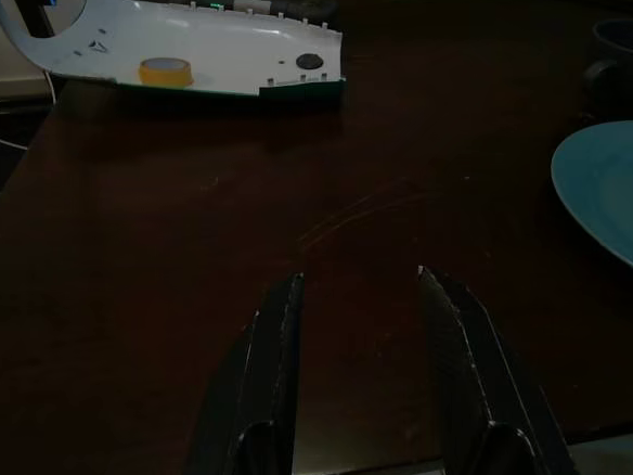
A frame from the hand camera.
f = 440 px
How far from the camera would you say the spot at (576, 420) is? Close to 19.2 centimeters.
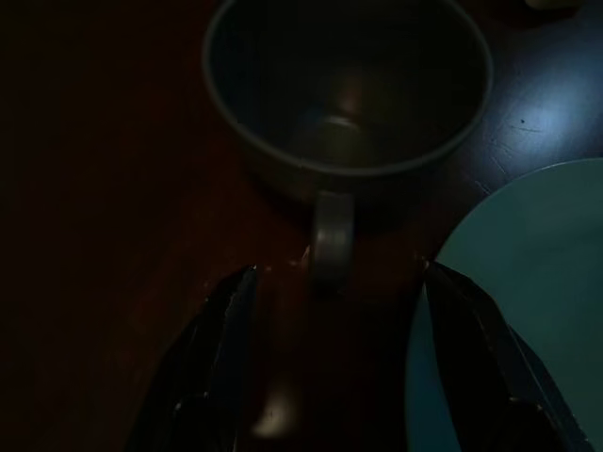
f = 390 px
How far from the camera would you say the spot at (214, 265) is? Close to 15.3 centimeters.
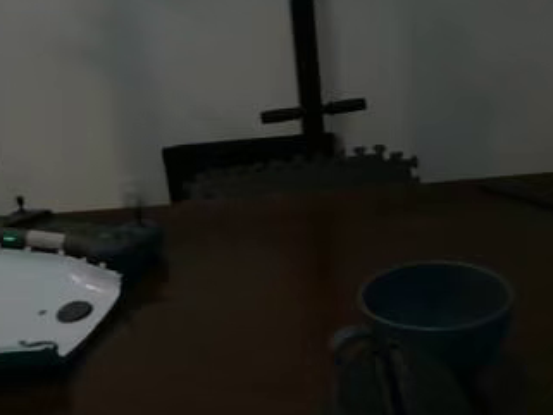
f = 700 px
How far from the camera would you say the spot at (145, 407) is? Close to 44.4 centimeters.
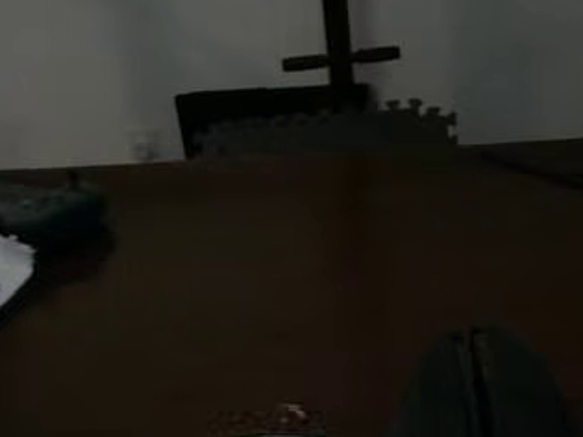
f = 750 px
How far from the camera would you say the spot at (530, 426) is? Close to 8.0 centimeters.
